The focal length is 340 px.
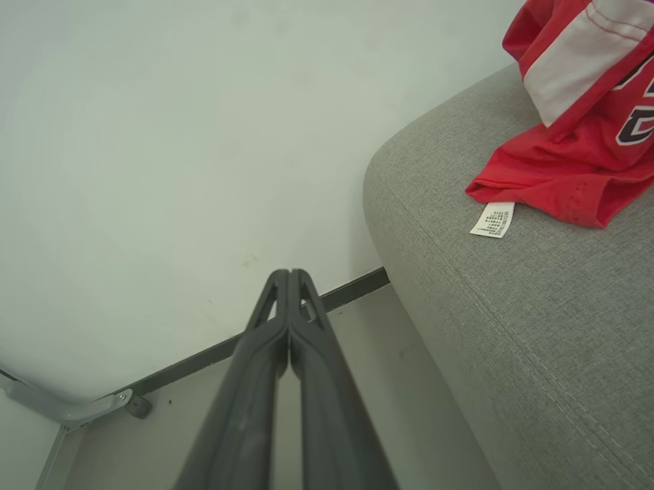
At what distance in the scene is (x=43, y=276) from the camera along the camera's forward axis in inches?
22.41

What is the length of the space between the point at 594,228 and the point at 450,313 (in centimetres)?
10.9

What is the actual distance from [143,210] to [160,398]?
1.604ft

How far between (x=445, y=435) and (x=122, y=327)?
634mm

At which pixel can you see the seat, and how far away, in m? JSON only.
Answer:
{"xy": [583, 340], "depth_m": 0.182}

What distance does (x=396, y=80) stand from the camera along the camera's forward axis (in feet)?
1.597

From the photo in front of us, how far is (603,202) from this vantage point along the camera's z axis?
0.664ft

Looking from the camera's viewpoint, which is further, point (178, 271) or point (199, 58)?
point (178, 271)

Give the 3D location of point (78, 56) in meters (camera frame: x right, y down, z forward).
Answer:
(-0.324, -0.247, 0.398)

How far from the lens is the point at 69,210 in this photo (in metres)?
0.510

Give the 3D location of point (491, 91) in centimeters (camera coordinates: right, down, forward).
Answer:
(18.6, -17.4, 38.5)

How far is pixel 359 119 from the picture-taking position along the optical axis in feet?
1.671

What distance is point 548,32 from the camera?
0.208m

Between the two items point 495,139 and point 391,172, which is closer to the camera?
point 495,139

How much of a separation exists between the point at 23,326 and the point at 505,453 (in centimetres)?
84.4

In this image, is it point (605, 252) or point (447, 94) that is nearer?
point (605, 252)

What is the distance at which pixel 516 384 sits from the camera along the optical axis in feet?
0.670

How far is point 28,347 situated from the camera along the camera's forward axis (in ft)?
2.143
